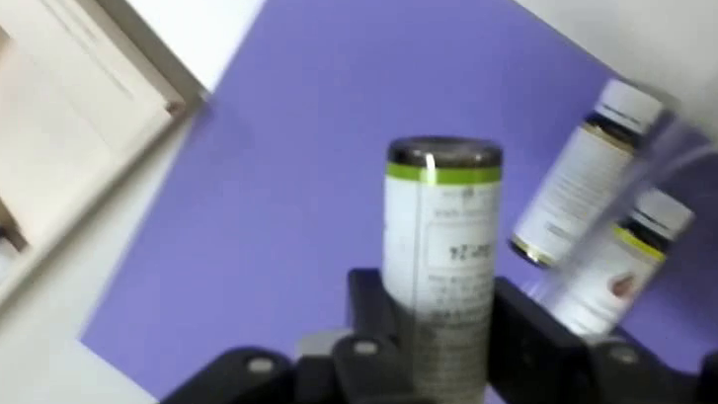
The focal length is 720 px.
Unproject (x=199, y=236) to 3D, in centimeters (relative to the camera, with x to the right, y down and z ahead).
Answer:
(-7.9, 1.7, 35.3)

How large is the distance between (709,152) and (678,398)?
0.712 feet

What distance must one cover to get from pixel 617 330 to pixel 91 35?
265 mm

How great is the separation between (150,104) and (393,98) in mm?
107

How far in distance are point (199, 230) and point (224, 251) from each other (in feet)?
0.05

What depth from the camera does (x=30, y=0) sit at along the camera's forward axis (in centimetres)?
31.3

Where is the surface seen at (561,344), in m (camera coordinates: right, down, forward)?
(0.036, 0.026, 0.132)

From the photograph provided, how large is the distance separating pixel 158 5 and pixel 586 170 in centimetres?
20.2

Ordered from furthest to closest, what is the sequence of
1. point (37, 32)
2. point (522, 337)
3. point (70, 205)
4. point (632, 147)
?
point (70, 205), point (37, 32), point (632, 147), point (522, 337)

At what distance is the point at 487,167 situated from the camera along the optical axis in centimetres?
14.7

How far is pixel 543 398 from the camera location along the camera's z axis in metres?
0.14

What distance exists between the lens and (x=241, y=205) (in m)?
0.35

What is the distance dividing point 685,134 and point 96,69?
0.25m

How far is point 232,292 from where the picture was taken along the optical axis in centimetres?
35.6

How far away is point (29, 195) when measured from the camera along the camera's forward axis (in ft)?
1.19

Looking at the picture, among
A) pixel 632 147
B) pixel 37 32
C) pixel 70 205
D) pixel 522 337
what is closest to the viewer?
pixel 522 337

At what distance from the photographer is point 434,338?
0.15 metres

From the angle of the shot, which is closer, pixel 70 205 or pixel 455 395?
pixel 455 395

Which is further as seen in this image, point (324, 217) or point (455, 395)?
point (324, 217)

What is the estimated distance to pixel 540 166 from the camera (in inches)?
12.60

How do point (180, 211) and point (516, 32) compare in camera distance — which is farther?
point (180, 211)

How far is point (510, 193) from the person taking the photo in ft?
1.06

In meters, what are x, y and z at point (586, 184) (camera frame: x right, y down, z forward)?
(0.090, -0.007, 0.298)
